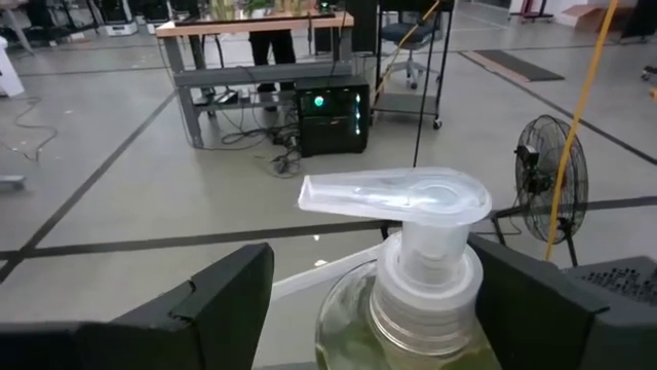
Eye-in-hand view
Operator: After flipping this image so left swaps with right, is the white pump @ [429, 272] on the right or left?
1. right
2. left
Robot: 2.
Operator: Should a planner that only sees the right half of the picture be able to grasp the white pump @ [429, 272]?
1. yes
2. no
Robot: 1.
